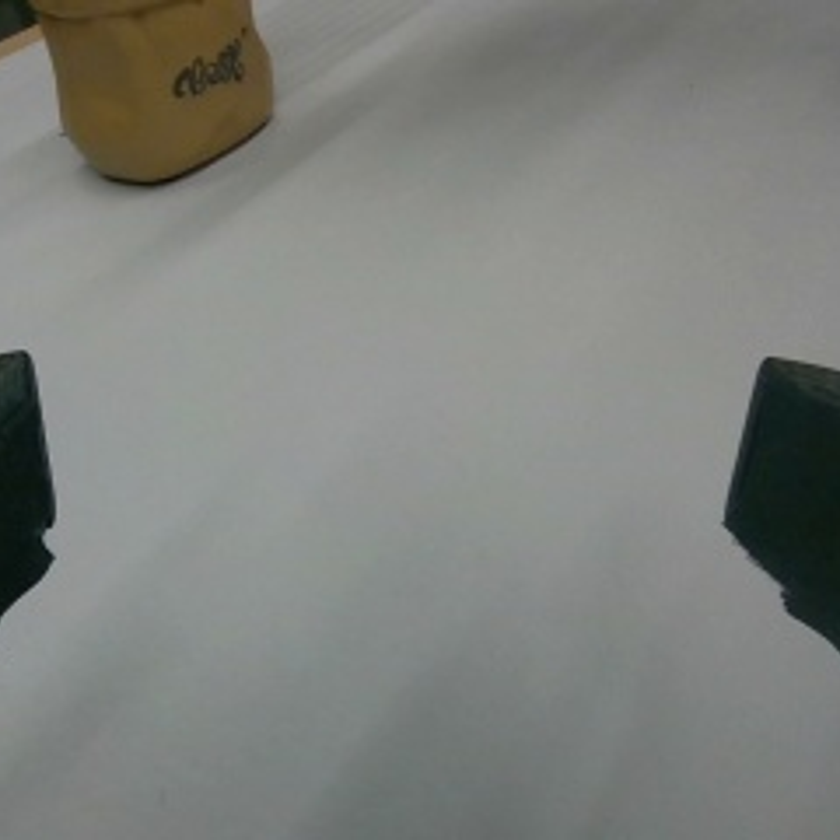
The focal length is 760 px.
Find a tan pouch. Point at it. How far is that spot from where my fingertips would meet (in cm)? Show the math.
Where the fingertips would meet: pixel (369, 387), depth ≈ 10.8 cm
Tan pouch: pixel (159, 61), depth ≈ 25.9 cm
Ahead = object depth − fingertip depth = 25.9 − 10.8 = 15.1 cm
Right of the fingertips ≈ -6.5 cm
Down from the fingertips ≈ -11.8 cm
Straight-line distance = √(ahead² + right² + down²) = √(15.1² + (-6.5)² + (-11.8)²) = 20.2 cm
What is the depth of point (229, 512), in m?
0.17
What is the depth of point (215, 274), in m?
0.24
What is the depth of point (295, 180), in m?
0.28
